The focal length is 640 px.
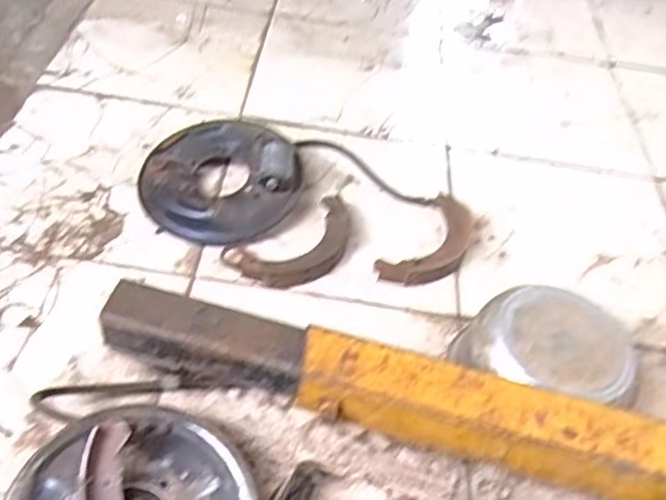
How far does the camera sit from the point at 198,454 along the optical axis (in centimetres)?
72.0

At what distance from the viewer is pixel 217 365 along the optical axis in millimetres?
716

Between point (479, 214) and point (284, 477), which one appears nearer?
point (284, 477)

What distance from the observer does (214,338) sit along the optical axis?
2.284 feet

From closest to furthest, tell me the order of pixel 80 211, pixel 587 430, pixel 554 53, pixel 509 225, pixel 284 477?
pixel 587 430 < pixel 284 477 < pixel 80 211 < pixel 509 225 < pixel 554 53

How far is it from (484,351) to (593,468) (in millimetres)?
179

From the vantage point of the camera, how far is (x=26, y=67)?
1.195 m

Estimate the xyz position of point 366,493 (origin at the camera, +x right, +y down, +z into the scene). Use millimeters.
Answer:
(40, 294, 777)

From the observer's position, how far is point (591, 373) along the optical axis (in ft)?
2.582

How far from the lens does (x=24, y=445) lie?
749 millimetres

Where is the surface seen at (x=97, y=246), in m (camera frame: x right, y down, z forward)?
(-0.363, -0.005, 0.969)

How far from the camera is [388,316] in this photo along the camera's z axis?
37.43 inches

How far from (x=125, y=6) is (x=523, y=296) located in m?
1.048

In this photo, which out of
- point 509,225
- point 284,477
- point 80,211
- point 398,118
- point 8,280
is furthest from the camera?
point 398,118

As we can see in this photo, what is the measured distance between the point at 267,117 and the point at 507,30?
683mm

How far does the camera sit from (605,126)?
51.66 inches

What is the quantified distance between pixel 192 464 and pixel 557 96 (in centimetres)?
107.2

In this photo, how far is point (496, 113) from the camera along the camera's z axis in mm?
1311

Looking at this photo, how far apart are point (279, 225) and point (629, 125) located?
777 mm

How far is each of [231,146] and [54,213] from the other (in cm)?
30.8

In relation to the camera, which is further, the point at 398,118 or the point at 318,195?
the point at 398,118

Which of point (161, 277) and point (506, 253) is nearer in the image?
point (161, 277)

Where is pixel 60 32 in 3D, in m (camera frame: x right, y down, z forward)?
(-0.558, -0.445, 1.281)
